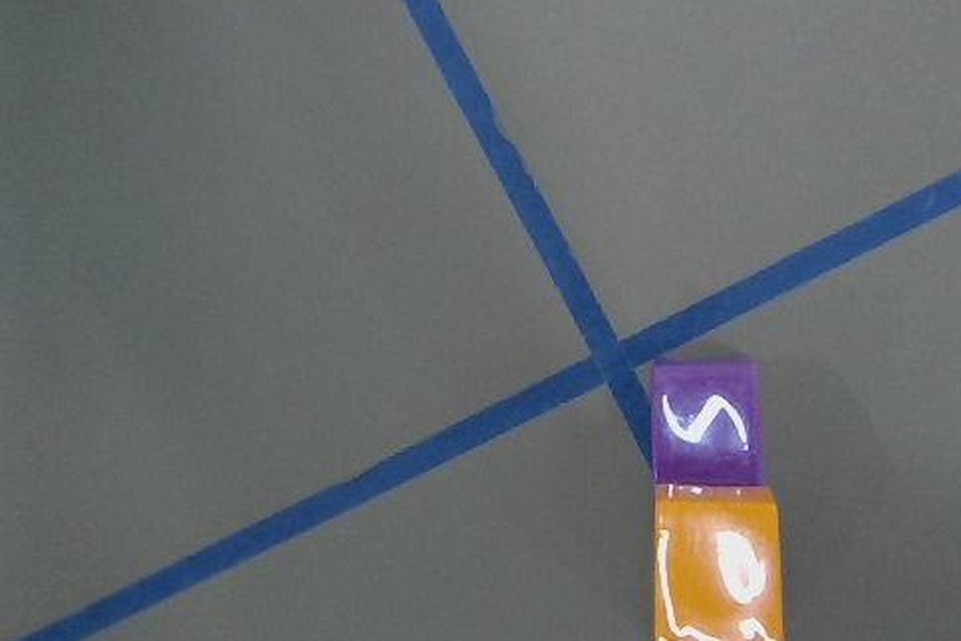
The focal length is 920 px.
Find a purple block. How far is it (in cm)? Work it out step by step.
Position in the image: (705, 427)
Opposite edges: (651, 424), (759, 421)
Size in the image = sqrt((759 - 651)**2 + (424 - 421)**2) = 108 px
Real size ~ 3.1 cm
Depth = focal length * real size / size in the image = 920 * 3.1 / 108 = 26.4 cm
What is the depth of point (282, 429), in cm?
31.0
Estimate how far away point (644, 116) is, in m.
0.292
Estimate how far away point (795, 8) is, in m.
0.286
